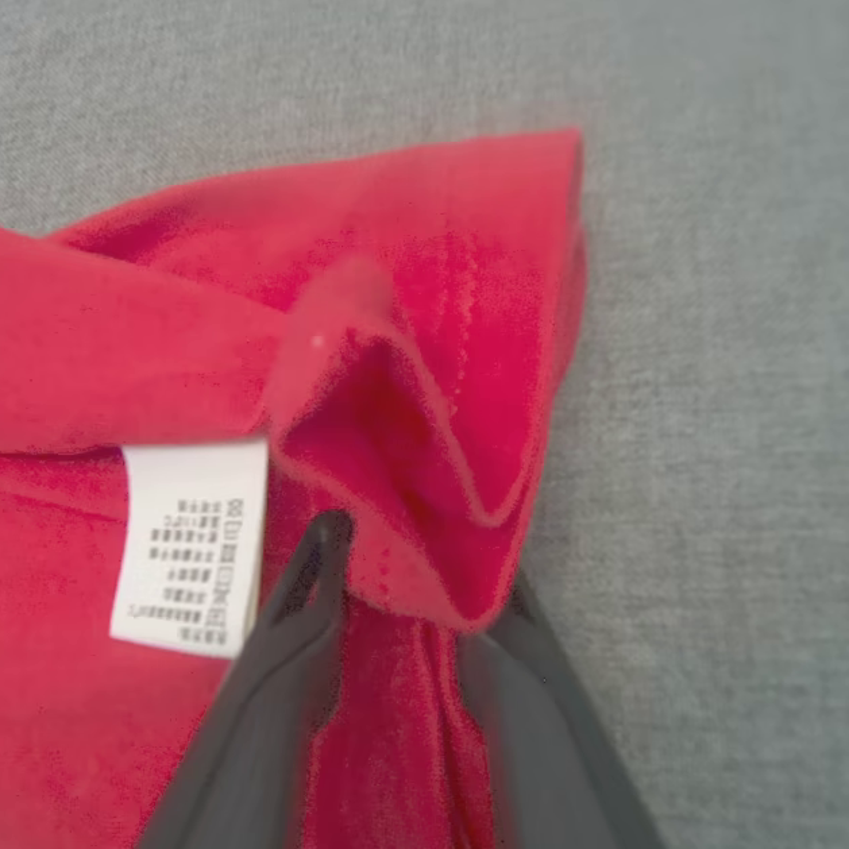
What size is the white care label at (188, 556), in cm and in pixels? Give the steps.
Physical span ≈ 3.0 cm
Endpoints: (182, 651), (196, 446)
Span in pixels = √((196 − 182)² + (651 − 446)²) = 205 px
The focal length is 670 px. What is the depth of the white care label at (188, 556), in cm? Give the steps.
Depth = focal length × physical span / span in pixels = 670 × 3.0 / 205 = 9.8 cm
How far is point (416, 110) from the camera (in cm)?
11.6
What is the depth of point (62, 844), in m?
0.096
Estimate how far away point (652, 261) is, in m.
0.098
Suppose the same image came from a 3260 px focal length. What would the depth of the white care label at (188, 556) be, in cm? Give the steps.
Depth = focal length × physical span / span in pixels = 3260 × 3.0 / 205 = 47.7 cm
